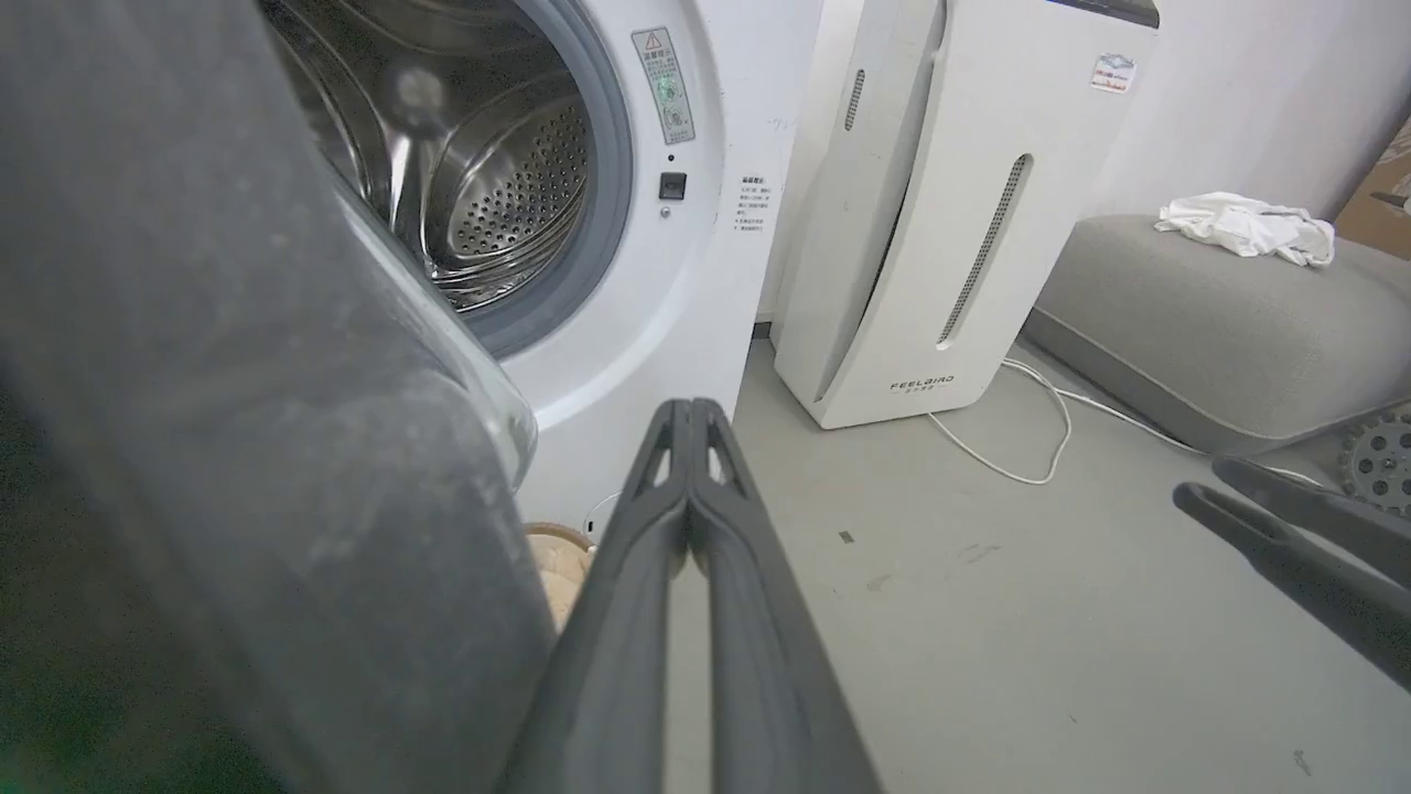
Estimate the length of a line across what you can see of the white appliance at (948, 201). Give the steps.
Real size ≈ 40.6 cm
Edges: (822, 163), (1065, 238)
Apparent size = √((1065 - 822)² + (238 - 163)²) = 254 px
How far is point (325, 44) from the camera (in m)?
0.59
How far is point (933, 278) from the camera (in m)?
0.81
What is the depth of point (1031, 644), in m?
0.68
